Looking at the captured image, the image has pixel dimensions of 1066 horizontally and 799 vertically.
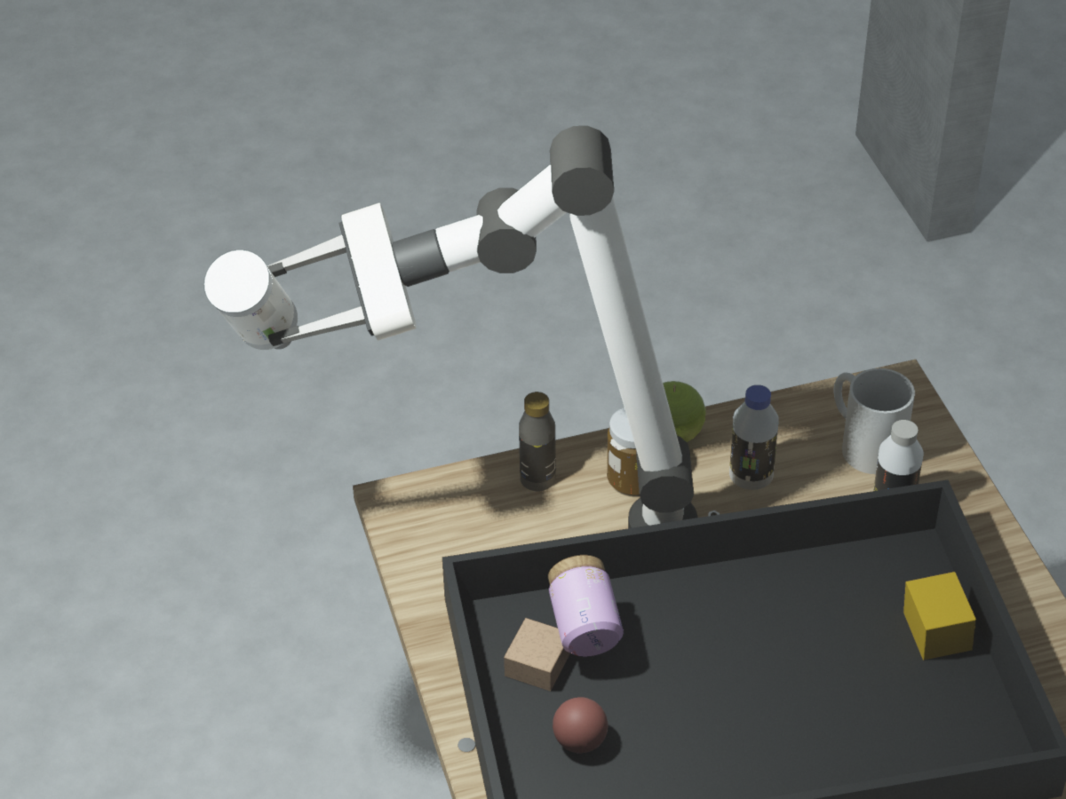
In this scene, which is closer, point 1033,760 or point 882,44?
point 1033,760

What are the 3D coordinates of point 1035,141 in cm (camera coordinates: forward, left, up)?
(422.3, -99.3, 51.0)

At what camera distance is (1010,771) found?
222.0cm

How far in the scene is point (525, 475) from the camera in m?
2.586

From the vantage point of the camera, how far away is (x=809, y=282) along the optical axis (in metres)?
3.932

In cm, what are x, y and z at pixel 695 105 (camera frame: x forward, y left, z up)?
(432.1, -32.8, 59.5)

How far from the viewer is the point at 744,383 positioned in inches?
147.42

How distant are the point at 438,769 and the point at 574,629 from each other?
91.0 cm

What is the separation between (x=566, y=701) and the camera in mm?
2305

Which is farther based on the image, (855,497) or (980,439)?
(980,439)

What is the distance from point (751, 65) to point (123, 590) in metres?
1.790

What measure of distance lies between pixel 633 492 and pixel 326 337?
1.374 metres

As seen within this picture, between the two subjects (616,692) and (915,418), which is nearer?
(616,692)

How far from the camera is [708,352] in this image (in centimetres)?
380.2

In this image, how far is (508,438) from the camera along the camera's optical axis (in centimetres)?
365.7

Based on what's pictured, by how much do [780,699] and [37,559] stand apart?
154.8 centimetres

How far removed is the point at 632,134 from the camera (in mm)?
4255
